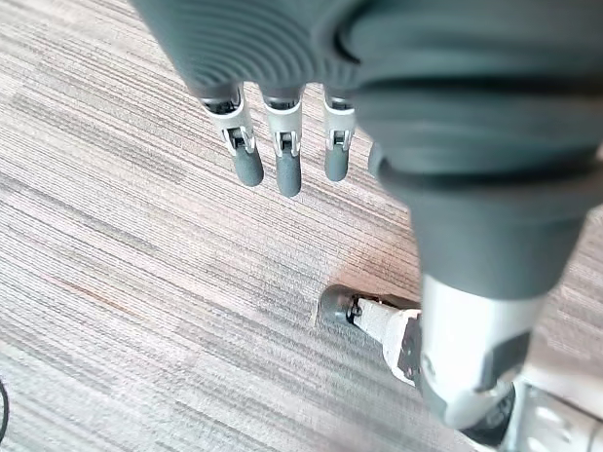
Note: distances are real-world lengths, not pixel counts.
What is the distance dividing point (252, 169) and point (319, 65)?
0.116 metres

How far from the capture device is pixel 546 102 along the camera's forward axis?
0.132 ft

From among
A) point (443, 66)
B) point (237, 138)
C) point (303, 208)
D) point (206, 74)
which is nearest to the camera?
point (443, 66)

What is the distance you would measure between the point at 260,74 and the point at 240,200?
0.410 metres

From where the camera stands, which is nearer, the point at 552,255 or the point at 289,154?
the point at 552,255

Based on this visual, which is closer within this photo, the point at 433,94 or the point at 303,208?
the point at 433,94

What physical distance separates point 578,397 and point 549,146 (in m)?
0.172

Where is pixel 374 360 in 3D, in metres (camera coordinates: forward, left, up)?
(0.412, -0.105, -0.193)

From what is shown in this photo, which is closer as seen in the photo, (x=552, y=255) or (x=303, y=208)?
(x=552, y=255)

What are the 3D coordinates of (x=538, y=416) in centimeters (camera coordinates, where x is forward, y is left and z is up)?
(14.6, -12.3, -9.9)

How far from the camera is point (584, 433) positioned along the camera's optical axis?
0.132 metres

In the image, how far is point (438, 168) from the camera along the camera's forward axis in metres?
0.049

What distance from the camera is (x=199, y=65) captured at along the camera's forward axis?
7.2cm

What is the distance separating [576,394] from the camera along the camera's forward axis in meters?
0.140

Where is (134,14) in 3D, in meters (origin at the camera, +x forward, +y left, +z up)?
(0.509, 0.280, 0.357)

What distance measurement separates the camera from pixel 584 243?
1.479 ft

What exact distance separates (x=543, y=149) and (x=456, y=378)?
0.049m

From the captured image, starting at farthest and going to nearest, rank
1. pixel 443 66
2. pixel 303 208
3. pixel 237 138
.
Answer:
pixel 303 208 > pixel 237 138 > pixel 443 66

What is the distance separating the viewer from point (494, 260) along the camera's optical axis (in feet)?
0.169

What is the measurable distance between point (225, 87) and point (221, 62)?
0.023 meters

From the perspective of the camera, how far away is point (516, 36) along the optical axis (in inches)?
1.52

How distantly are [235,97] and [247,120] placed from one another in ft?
0.094

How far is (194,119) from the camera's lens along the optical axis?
48.9 centimetres
